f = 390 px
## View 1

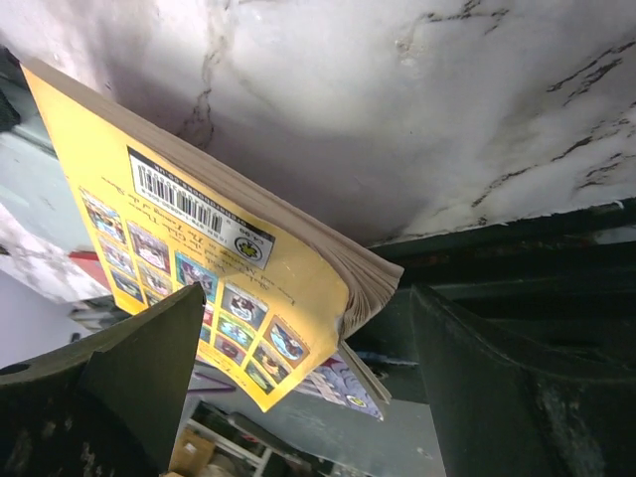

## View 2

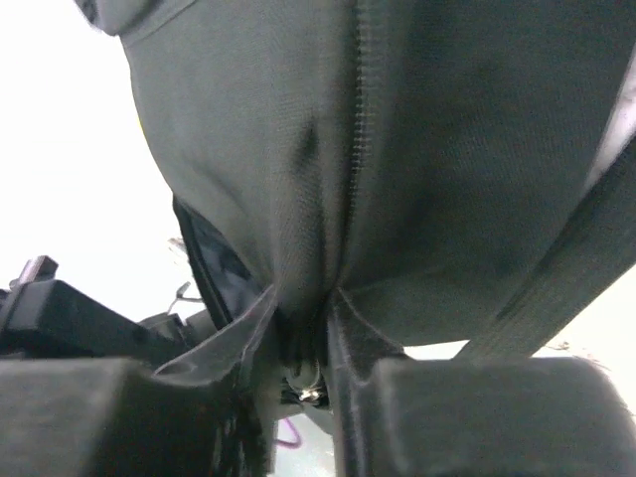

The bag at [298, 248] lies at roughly 116 mm from the camera.
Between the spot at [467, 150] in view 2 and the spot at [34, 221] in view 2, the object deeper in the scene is the spot at [34, 221] in view 2.
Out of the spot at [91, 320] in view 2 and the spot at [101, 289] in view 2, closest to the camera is the spot at [91, 320] in view 2.
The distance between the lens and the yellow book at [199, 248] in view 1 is 144 mm.
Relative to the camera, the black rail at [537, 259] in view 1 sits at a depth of 122 mm.
